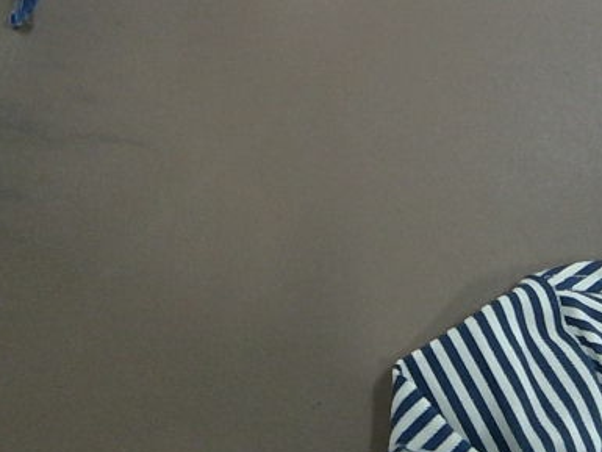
the spot at column 483, row 346 camera depth: 22 cm.
direct distance the spot at column 74, row 394–the spot at column 341, row 27: 15 cm.
the spot at column 144, row 219 distance from lens: 23 cm.
